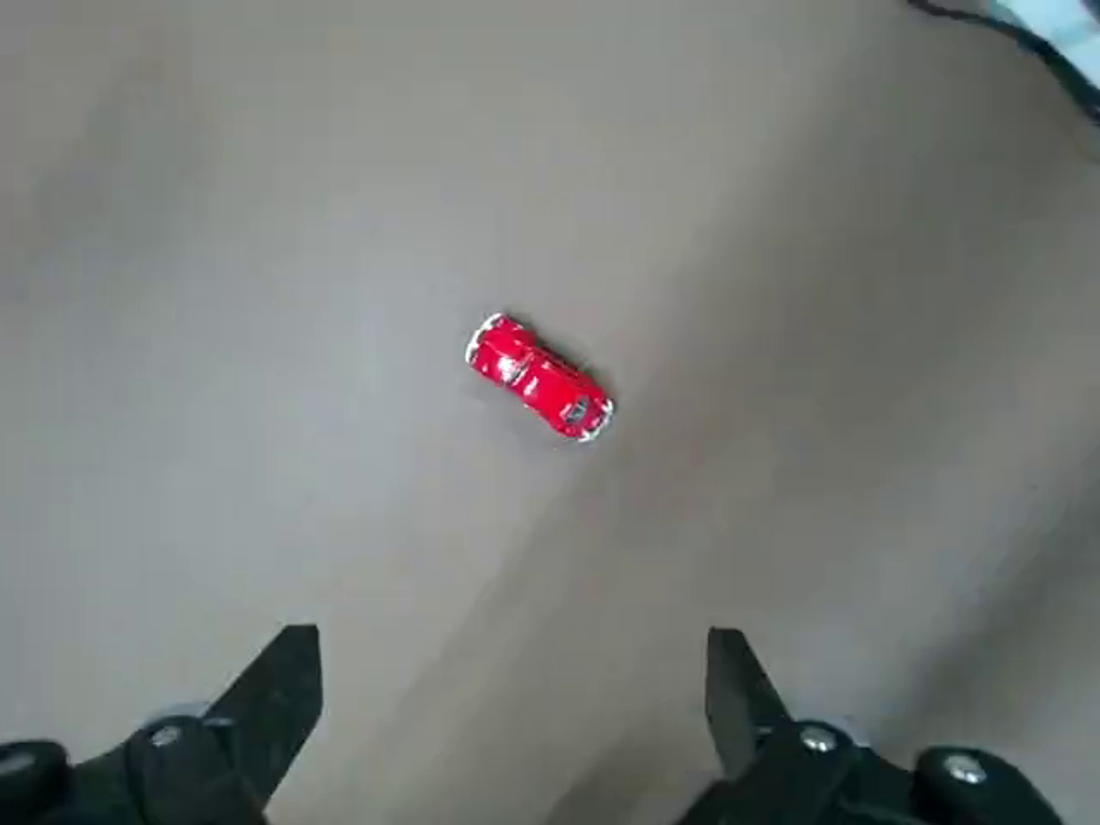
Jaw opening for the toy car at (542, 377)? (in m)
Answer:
0.044 metres
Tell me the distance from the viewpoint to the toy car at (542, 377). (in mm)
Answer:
The camera is 472 millimetres from the toy car at (542, 377).
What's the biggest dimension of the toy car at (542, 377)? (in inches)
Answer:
I make the toy car at (542, 377) about 4.6 inches.
